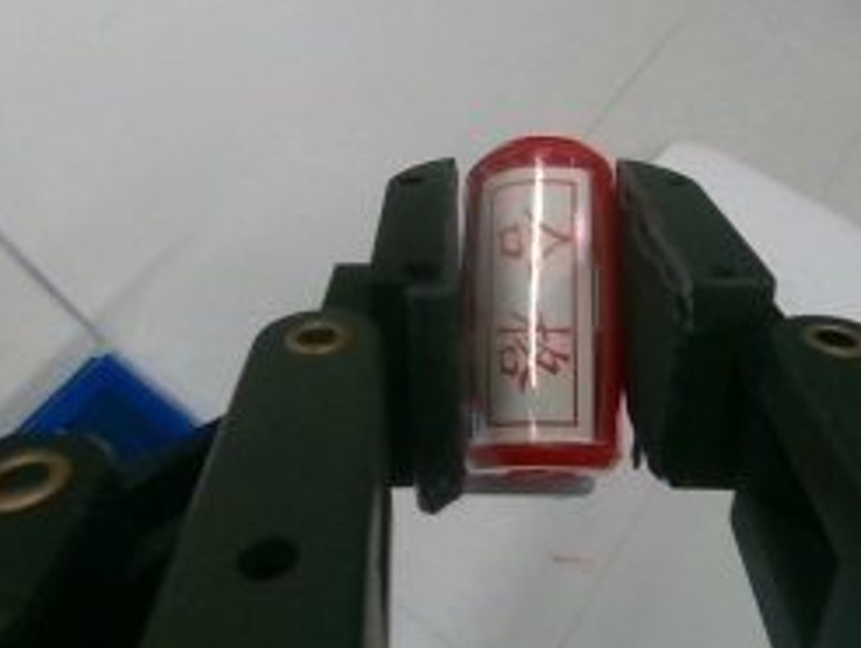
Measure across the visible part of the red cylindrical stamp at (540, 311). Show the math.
True size ≈ 4.9 cm
Edges: (540, 138), (540, 485)
Size in pixels = 485 - 138 = 347 px
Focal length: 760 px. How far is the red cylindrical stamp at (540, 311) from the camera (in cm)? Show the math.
Depth = focal length * true size / size in pixels = 760 * 4.9 / 347 = 10.7 cm
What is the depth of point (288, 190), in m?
0.284
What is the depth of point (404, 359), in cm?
8.7
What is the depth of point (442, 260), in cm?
8.9
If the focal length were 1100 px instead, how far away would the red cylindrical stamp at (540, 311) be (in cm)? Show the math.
Depth = focal length * true size / size in pixels = 1100 * 4.9 / 347 = 15.5 cm
